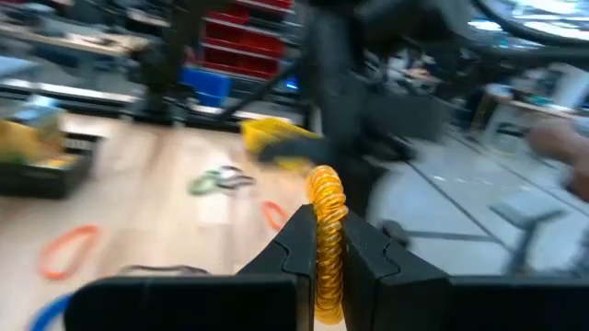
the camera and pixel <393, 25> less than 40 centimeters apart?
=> yep
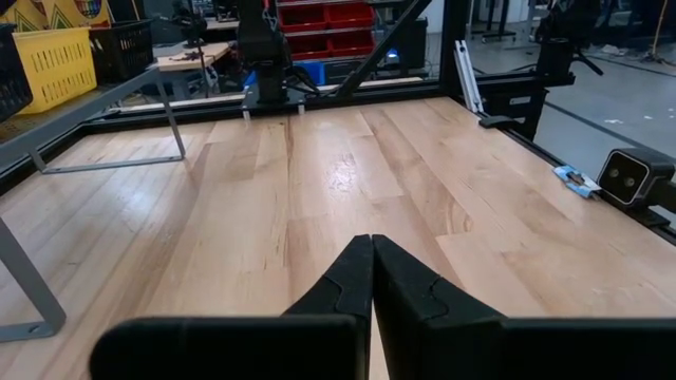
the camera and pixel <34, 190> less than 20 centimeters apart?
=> nope
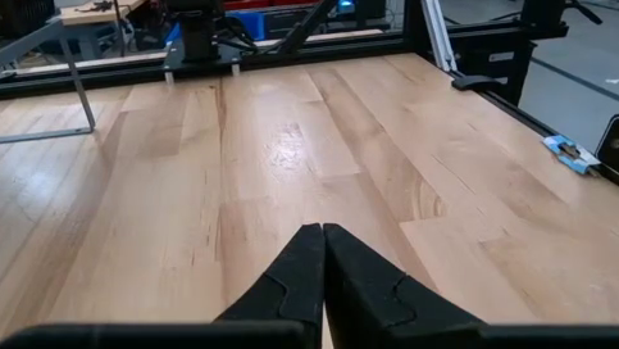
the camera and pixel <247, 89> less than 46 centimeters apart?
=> nope
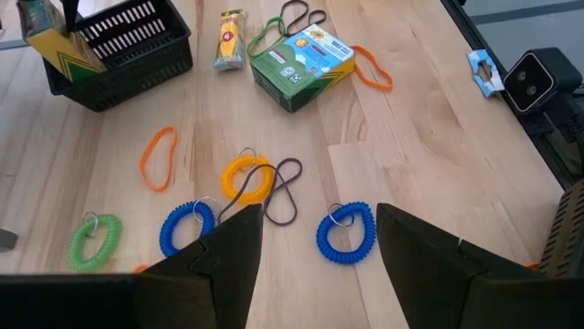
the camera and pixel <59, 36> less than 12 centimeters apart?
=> nope
